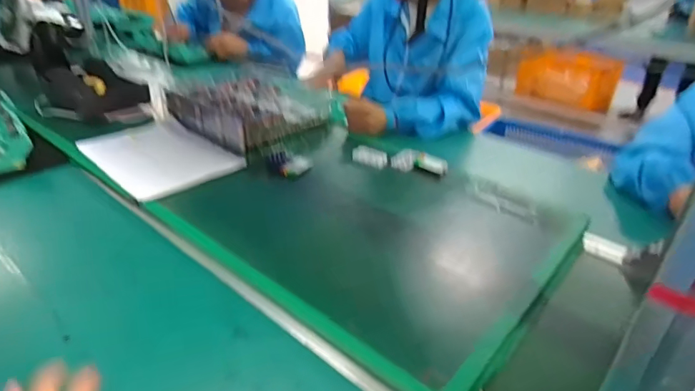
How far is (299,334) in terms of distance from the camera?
531 mm

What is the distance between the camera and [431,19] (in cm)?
112.0

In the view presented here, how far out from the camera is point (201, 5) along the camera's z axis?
1.620 metres

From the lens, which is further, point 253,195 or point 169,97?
point 169,97

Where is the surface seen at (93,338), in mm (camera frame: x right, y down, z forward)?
(-289, 162, 510)

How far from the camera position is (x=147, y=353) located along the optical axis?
49.8 cm

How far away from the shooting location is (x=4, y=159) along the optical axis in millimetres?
843

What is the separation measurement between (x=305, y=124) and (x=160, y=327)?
0.540 m

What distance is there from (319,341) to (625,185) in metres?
0.658

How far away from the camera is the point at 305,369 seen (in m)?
0.495

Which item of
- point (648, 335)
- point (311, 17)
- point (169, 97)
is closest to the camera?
point (648, 335)

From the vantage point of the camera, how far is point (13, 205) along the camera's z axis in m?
0.748

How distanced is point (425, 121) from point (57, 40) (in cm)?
107.3

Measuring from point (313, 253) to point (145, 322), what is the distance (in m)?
0.408

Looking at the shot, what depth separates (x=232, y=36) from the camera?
4.971ft

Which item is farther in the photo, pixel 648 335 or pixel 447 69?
pixel 447 69

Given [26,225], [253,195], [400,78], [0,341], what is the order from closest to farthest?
[0,341]
[26,225]
[253,195]
[400,78]

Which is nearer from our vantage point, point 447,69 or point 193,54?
point 447,69

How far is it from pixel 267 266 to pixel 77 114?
0.586 meters

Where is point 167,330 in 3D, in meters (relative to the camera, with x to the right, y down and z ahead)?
(-0.209, 0.157, 0.521)

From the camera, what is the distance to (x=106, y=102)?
1059 millimetres

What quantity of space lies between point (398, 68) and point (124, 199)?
788 mm

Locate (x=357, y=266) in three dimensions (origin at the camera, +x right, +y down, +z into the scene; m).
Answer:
(0.020, 0.137, 0.871)
